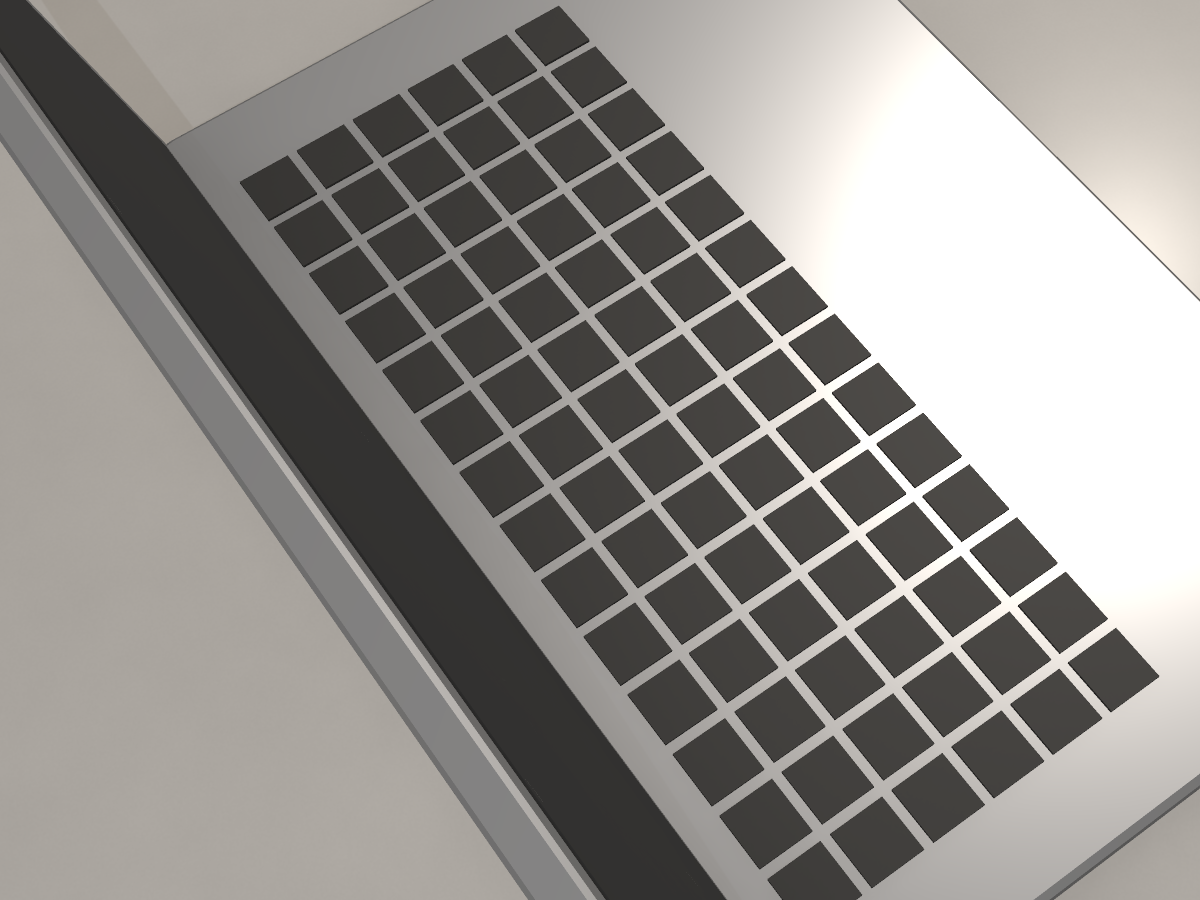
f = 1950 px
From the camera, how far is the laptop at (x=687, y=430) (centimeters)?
It's about 52.0 cm away.

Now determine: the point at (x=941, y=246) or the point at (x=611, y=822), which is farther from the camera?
The point at (x=941, y=246), it's more distant.

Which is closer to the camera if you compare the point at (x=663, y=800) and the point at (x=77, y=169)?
The point at (x=77, y=169) is the nearer one.

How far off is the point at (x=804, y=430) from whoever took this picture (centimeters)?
51.9 cm, roughly.

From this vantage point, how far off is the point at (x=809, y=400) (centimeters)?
52.4 cm or so.

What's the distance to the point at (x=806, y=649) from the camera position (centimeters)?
Around 49.1 cm.

